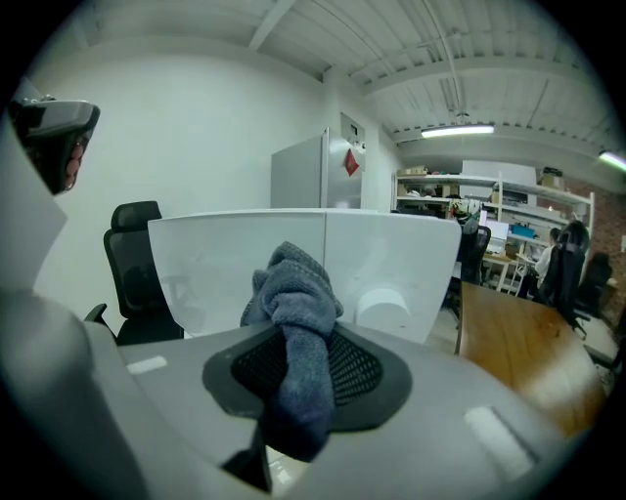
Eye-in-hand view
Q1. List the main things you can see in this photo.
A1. There is a bunched-up grey-blue fabric item, a black mesh piece, a white divider, office chairs, a wooden table, shelves and ceiling lights.

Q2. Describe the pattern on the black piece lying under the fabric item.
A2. It has a mesh-like pattern of many small openings.

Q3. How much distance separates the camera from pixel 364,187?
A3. About 170 cm.

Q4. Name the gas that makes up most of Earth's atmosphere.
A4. Nitrogen

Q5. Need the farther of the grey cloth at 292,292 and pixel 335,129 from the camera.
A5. Pixel 335,129.

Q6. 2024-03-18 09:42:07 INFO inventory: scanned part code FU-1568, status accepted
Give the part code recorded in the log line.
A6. The part code recorded is FU-1568.

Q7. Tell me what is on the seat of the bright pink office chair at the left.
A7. The office chair at the left is black, not pink.

